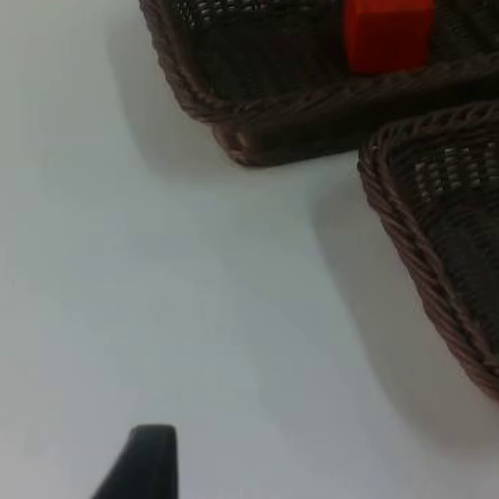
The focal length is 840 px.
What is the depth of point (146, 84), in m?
0.613
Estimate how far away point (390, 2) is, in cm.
54.4
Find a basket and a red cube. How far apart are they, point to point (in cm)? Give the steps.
Basket: pixel (240, 6), depth ≈ 62.2 cm
Red cube: pixel (390, 7), depth ≈ 54.1 cm
Difference across the image ≈ 9.5 cm
Depth difference = 62.2 - 54.1 = 8.1 cm
Straight-line distance = √(difference across the image² + depth difference²) = √(9.5² + 8.1²) = 12.5 cm
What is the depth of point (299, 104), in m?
0.487
